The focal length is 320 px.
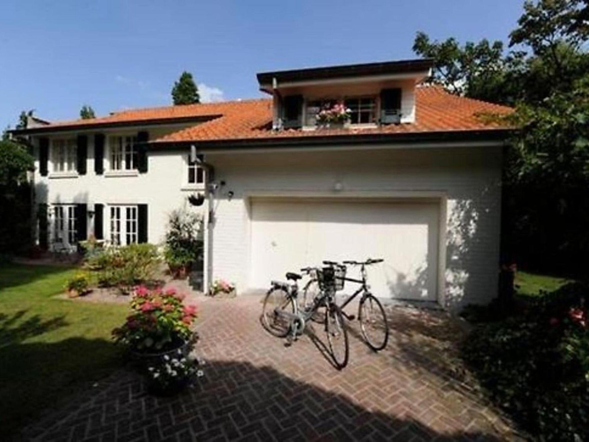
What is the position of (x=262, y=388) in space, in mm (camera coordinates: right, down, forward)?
(-390, 2022, 3908)

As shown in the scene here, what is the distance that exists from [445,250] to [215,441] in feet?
18.9

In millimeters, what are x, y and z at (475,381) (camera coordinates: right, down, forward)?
(2289, 2024, 4086)

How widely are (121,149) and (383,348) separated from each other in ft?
44.4

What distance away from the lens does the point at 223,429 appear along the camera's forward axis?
125 inches

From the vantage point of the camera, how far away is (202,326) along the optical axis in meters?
5.89

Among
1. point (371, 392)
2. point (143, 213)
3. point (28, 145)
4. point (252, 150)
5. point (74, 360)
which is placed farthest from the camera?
point (28, 145)

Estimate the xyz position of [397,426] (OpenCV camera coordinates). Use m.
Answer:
(1.04, 2.07, 3.25)

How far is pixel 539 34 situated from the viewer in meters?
13.6

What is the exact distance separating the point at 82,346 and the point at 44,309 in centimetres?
277

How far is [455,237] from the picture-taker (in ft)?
22.6

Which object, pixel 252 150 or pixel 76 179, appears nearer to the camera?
pixel 252 150

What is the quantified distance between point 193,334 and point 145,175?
10141mm

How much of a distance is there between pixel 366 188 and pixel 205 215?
180 inches

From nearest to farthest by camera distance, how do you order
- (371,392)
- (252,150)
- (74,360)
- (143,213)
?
1. (371,392)
2. (74,360)
3. (252,150)
4. (143,213)

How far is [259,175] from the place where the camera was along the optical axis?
26.1ft

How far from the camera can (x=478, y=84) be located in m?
17.5

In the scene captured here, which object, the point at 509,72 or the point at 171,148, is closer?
the point at 171,148

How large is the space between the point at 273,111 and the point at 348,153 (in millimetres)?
3208

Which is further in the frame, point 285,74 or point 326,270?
point 285,74

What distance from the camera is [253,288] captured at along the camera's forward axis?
8.47m

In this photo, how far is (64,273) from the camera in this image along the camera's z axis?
35.3 ft

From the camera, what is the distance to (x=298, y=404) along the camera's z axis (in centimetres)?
359
